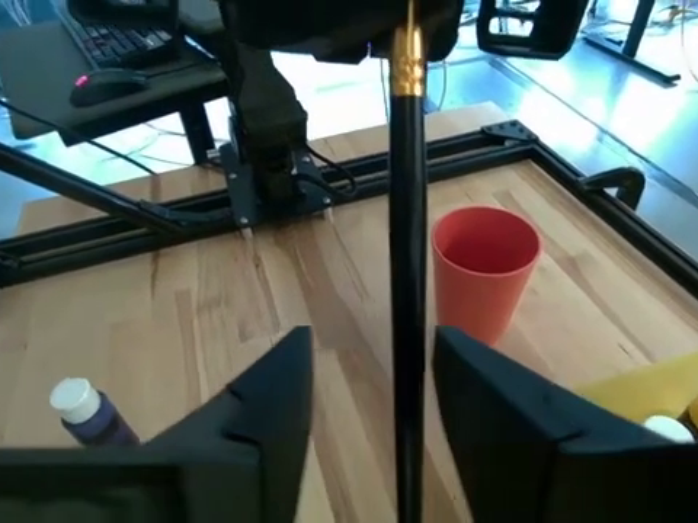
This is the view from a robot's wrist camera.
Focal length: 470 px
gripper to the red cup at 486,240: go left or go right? right
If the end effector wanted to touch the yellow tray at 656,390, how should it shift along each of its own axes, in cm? right: 23.0, then down: 15.8, then forward: 19.9
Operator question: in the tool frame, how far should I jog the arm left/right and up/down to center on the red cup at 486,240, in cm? right: 12.4, then down: 7.5
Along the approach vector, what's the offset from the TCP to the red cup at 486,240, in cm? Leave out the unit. 30.5
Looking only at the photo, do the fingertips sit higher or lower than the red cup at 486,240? lower
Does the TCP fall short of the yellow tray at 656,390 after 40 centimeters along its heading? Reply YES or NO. NO
